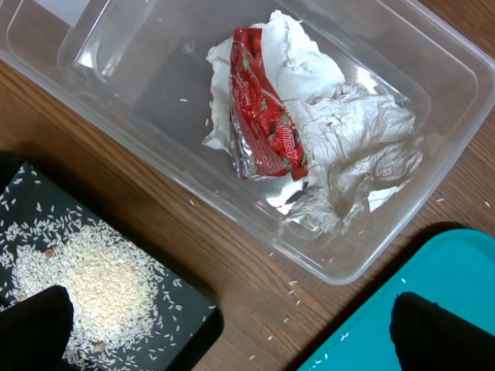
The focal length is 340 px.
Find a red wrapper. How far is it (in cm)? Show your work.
Pixel: (269, 154)
Opposite edges: (234, 42), (275, 176)
Apparent size = √((275 - 234)² + (176 - 42)²) = 140 px
Physical size ≈ 11.1 cm
Depth = focal length × physical size / apparent size = 340 × 11.1 / 140 = 27.0 cm
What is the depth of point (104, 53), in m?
0.322
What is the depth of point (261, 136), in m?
0.276
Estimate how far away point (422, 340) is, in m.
0.081
